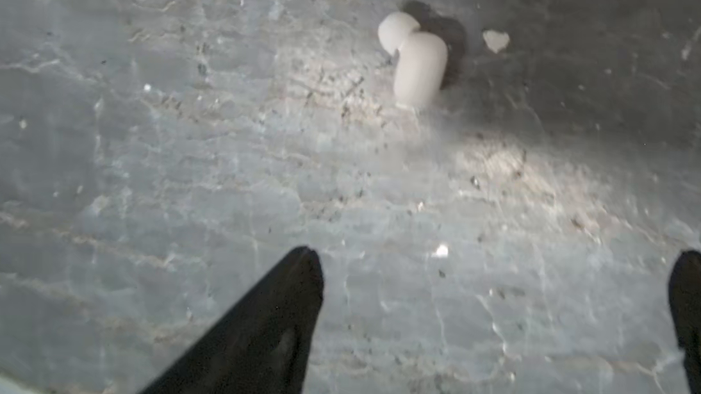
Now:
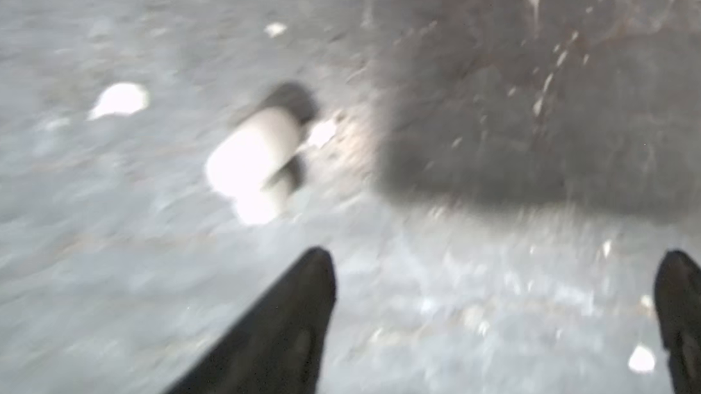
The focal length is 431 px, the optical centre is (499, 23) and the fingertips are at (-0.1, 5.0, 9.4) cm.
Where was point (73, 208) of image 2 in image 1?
[284, 67]
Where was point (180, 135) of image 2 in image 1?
[381, 23]
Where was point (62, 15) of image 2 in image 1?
out of view
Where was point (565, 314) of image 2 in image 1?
[672, 244]
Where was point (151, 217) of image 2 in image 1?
[343, 87]
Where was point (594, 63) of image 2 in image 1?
out of view
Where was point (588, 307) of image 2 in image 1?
[694, 242]
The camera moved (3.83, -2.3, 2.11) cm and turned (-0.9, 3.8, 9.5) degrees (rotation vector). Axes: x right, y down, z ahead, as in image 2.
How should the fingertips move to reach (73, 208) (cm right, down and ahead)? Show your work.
Same point in image 1: (284, 67)
Lens distortion: small
Corrected for the turn = (284, 67) rotated by (0.9, -3.8, -9.5) degrees = (258, 100)
Shift in x = 258 − 73 = 185 px
Pixels from centre = 258 − 499 = -241 px
Depth = (focal length × move right − pixels from centre × move ahead) ÷ shift = (431 × 3.83 − (-241) × 2.11) ÷ 185 = (1650.73 − (-508.51)) ÷ 185 = 2159.24 ÷ 185 = 11.7 cm
Right of the camera ≈ -11.6 cm
Down from the camera ≈ 4.7 cm
From the fingertips = (right, down, depth) − fingertips = (-11.6, 4.7, 11.7) − (-0.1, 5.0, 9.4) = (-11.5, -0.3, 2.3) cm
Is that point where the fingertips would close? no
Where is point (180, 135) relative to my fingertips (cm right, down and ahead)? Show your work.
Same point in image 1: (381, 23)
Lens distortion: small
Corrected for the turn = (381, 23) rotated by (0.9, -3.8, -9.5) degrees = (351, 38)
Shift in x = 351 − 180 = 171 px
Pixels from centre = 351 − 499 = -148 px
Depth = (focal length × move right − pixels from centre × move ahead) ÷ shift = (431 × 3.83 − (-148) × 2.11) ÷ 171 = (1650.73 − (-312.28)) ÷ 171 = 1963.01 ÷ 171 = 11.5 cm
Right of the camera ≈ -8.5 cm
Down from the camera ≈ 2.8 cm
From the fingertips = (right, down, depth) − fingertips = (-8.5, 2.8, 11.5) − (-0.1, 5.0, 9.4) = (-8.4, -2.2, 2.1) cm
Is that point where the fingertips would close? no
